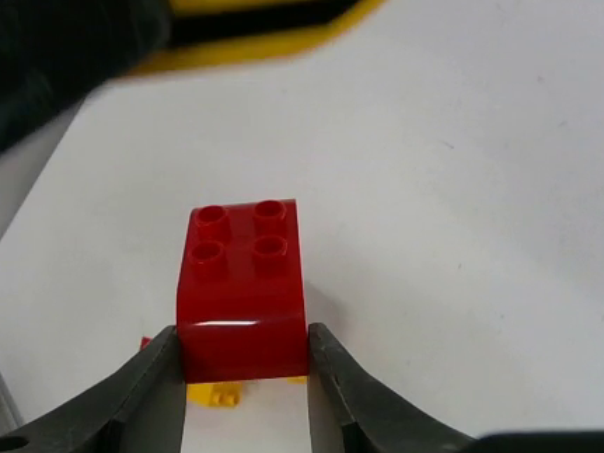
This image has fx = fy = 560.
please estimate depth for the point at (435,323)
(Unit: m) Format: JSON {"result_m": 0.337}
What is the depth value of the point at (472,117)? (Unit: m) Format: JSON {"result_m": 0.362}
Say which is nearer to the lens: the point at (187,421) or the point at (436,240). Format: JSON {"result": "point at (436,240)"}
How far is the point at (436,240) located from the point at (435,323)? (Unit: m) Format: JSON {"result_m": 0.052}
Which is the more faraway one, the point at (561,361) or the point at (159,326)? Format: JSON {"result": "point at (159,326)"}
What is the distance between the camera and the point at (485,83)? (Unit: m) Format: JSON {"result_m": 0.365}
